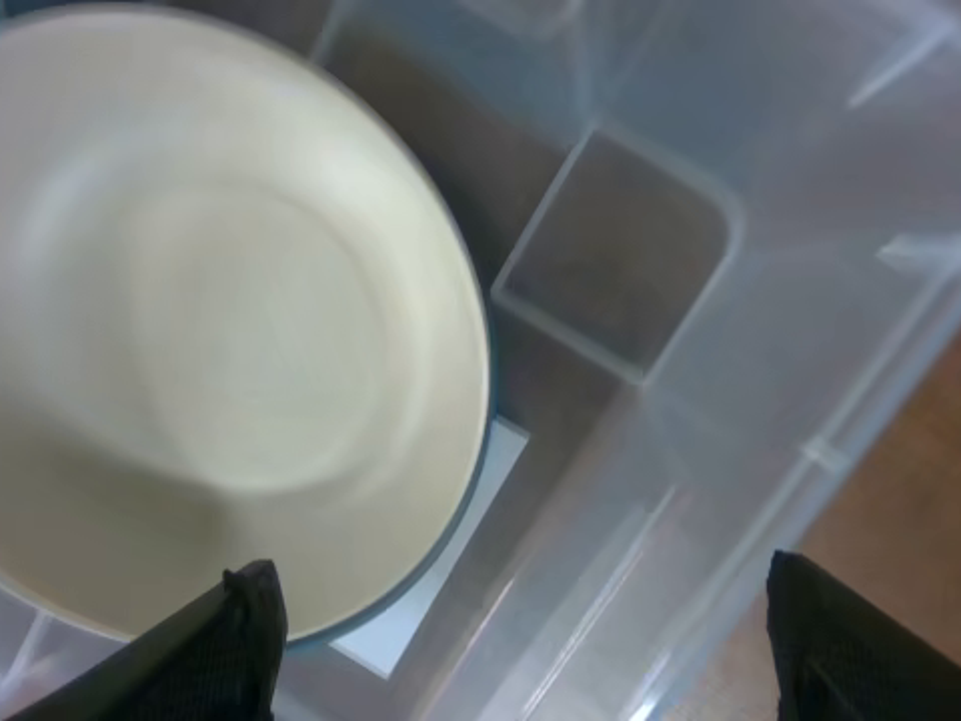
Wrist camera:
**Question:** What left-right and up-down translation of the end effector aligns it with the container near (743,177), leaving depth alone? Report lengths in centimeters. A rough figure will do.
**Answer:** 9 cm right / 3 cm up

